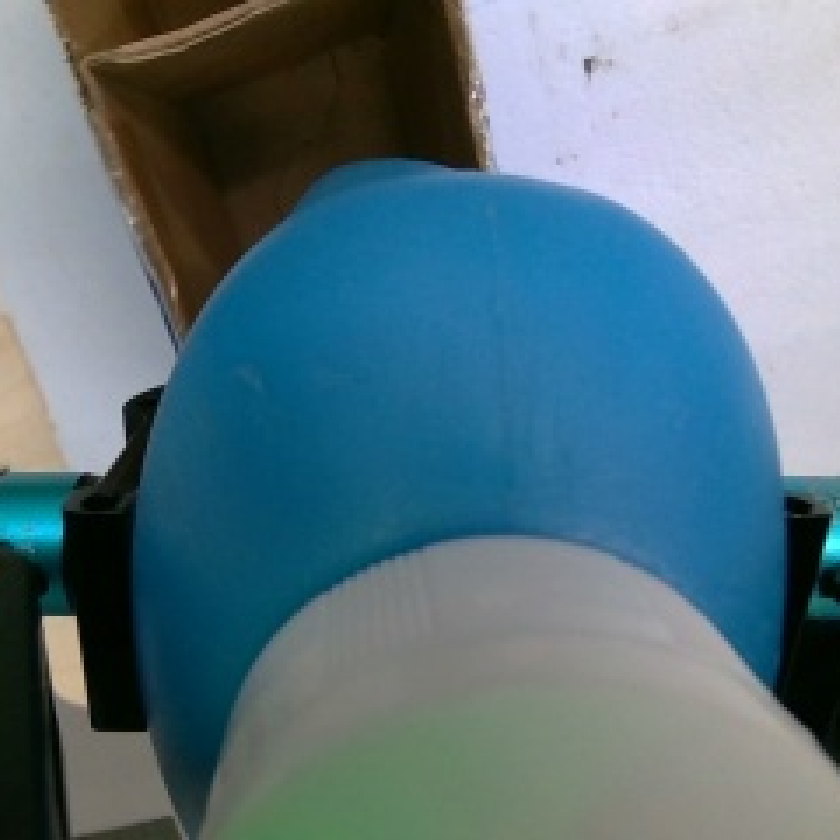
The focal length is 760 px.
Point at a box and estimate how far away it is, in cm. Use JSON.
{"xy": [257, 92], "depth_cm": 33.6}
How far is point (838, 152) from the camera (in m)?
0.35
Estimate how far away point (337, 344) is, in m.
0.08
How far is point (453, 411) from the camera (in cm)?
7.7
